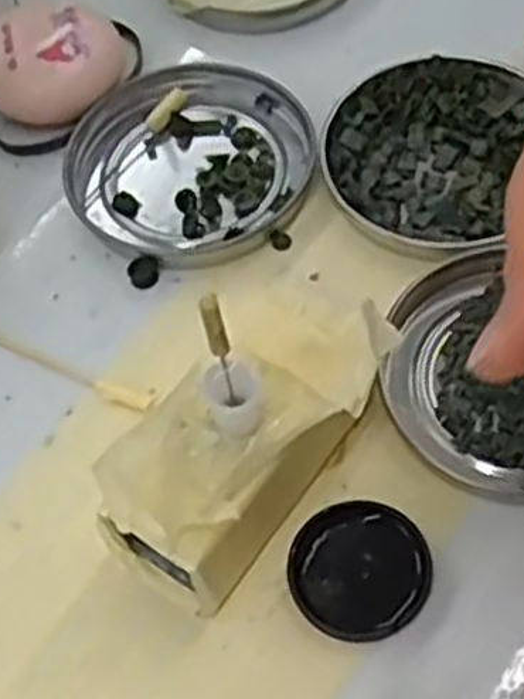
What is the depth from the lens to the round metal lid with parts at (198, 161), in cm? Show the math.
Opposite edges: (62, 164), (317, 164)
Physical size across the view ≈ 8.3 cm
Size in pixels = 317 − 62 = 255 px
Focal length ≈ 1020 px
Distance = focal length × physical size / size in pixels = 1020 × 8.3 / 255 = 33.2 cm
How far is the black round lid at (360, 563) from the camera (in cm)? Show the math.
Opposite edges: (285, 571), (433, 571)
Physical size across the view ≈ 3.8 cm
Size in pixels = 433 − 285 = 148 px
Distance = focal length × physical size / size in pixels = 1020 × 3.8 / 148 = 26.2 cm
